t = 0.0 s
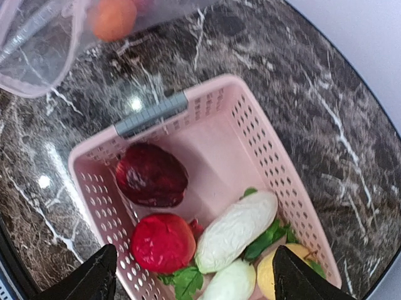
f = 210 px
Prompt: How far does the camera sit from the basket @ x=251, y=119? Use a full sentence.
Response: Seen from the camera, the basket @ x=251, y=119 lies at a depth of 23.6 centimeters.

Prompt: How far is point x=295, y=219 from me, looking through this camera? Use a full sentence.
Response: The estimated depth of point x=295, y=219 from the camera is 23.2 centimeters.

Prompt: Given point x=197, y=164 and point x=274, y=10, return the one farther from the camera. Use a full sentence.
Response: Looking at point x=197, y=164 and point x=274, y=10, the one further back is point x=274, y=10.

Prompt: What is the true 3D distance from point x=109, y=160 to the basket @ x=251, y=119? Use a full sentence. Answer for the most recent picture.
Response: The straight-line distance between point x=109, y=160 and the basket @ x=251, y=119 is 17.4 centimeters.

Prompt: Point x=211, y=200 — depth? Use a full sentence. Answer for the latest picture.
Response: The picture puts point x=211, y=200 at a depth of 27.6 centimeters.

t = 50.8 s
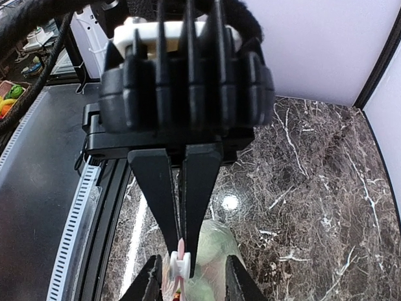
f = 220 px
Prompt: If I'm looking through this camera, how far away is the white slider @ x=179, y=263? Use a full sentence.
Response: Seen from the camera, the white slider @ x=179, y=263 lies at a depth of 10.8 centimeters.

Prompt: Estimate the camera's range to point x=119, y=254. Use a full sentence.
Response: As far as I can tell, point x=119, y=254 is 39.6 centimeters from the camera.

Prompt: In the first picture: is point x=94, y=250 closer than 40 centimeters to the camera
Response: Yep

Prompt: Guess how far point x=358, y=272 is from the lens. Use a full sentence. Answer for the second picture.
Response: From where the picture was taken, point x=358, y=272 is about 35.3 centimeters away.

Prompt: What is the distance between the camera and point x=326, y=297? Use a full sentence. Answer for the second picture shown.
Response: Point x=326, y=297 sits 33.3 centimeters from the camera.

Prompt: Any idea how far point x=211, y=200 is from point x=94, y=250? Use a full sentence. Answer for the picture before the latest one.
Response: The estimated distance from point x=94, y=250 to point x=211, y=200 is 18.1 centimeters.

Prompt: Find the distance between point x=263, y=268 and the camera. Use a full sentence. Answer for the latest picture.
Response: Looking through the camera, point x=263, y=268 is about 38.1 centimeters away.

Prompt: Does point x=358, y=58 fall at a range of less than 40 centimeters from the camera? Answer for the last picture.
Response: Nope

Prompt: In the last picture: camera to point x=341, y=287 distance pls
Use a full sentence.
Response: In camera coordinates, point x=341, y=287 has a depth of 34.0 centimeters.

